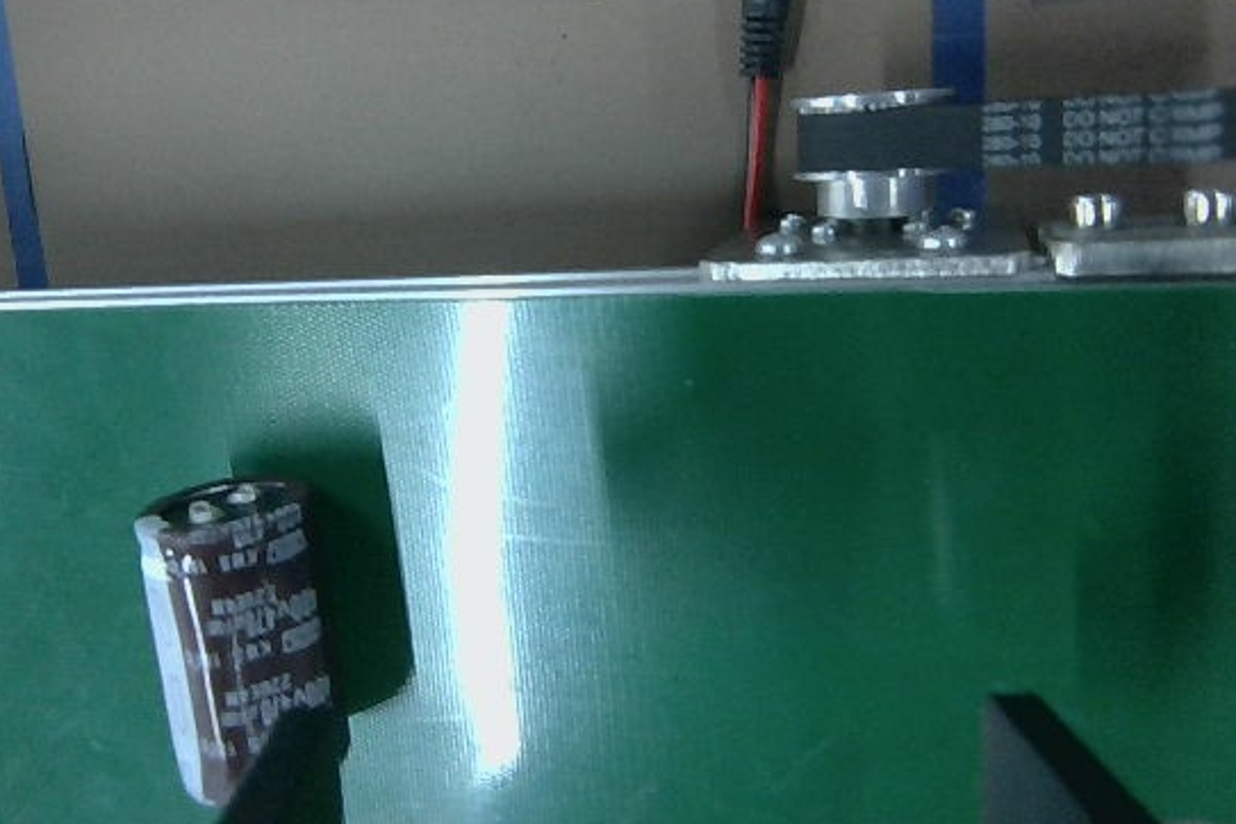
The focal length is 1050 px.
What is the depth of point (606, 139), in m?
0.236
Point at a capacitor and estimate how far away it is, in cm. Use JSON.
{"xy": [228, 563], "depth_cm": 18.4}
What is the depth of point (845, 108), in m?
0.178
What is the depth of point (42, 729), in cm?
23.2
